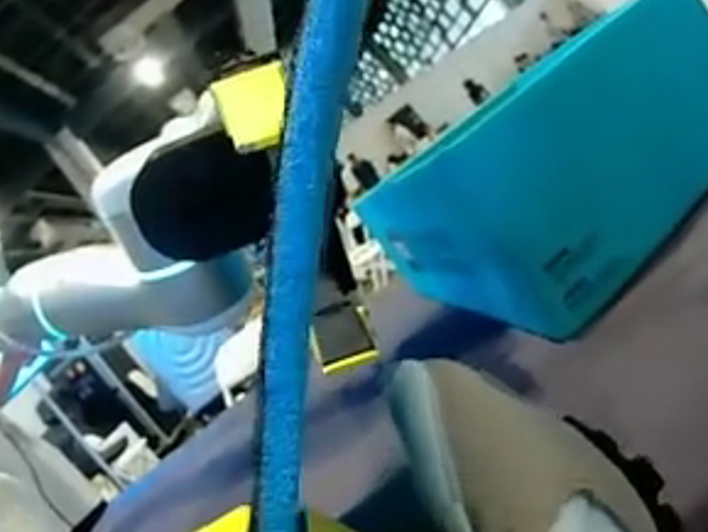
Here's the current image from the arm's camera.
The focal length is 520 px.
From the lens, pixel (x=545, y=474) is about 0.09 m away.
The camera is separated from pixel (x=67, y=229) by 6.93 m.
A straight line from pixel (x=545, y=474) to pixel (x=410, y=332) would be 0.46 m long.
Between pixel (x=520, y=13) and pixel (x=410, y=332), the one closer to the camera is pixel (x=410, y=332).
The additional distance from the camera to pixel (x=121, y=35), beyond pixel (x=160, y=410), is 1.13 m.
